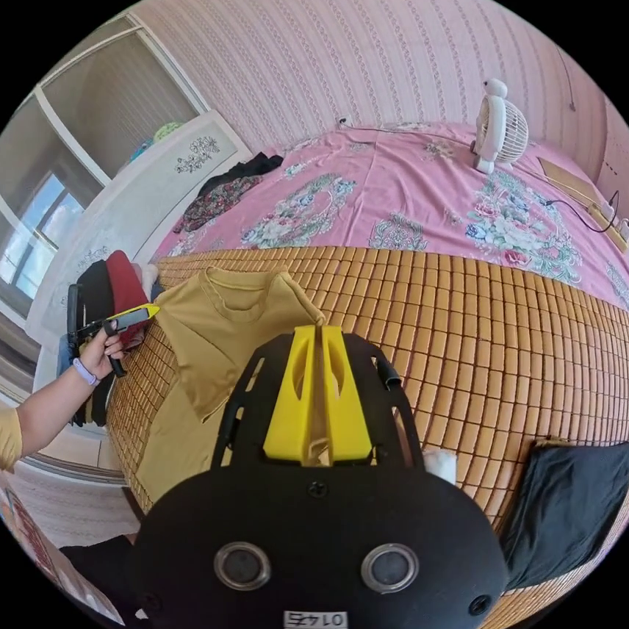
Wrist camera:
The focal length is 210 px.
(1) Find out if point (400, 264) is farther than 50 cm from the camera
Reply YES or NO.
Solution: NO
